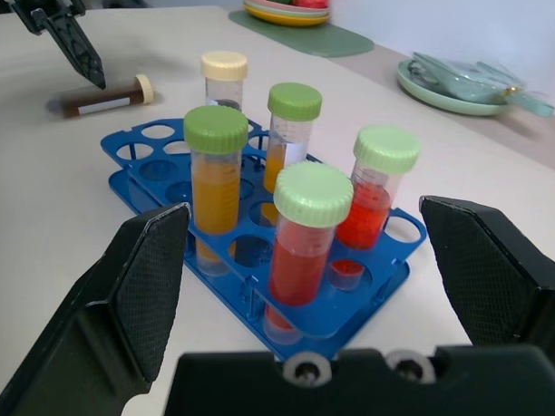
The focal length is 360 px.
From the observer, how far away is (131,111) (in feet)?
1.366

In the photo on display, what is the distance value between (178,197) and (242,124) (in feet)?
0.312

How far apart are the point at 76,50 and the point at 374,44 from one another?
1.931ft

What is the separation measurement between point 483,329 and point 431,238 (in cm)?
3.0

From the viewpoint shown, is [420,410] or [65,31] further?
[65,31]

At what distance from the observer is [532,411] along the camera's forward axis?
4.1 centimetres

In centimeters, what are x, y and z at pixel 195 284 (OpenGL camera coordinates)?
(-5.7, -5.3, -25.0)

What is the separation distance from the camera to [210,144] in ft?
0.592

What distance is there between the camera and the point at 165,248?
3.30 inches

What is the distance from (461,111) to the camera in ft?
1.681

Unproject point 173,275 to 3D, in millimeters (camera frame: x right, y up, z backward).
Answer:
(-26, -17, -89)

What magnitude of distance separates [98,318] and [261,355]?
3.0cm

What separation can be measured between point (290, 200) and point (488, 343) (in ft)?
0.295

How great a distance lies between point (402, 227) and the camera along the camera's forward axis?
307mm

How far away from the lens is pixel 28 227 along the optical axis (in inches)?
10.64

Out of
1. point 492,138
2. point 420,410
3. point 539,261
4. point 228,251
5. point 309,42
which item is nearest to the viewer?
point 420,410

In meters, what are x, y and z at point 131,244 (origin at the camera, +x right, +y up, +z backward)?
(-0.029, -0.007, -0.072)

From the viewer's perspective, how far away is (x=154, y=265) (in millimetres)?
77

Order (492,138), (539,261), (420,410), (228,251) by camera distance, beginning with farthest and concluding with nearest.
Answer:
(492,138)
(228,251)
(539,261)
(420,410)

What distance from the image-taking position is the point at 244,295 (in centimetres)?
23.7

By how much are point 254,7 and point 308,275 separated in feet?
2.372

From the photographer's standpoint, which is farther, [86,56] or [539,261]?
[86,56]

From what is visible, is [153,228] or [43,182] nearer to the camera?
[153,228]
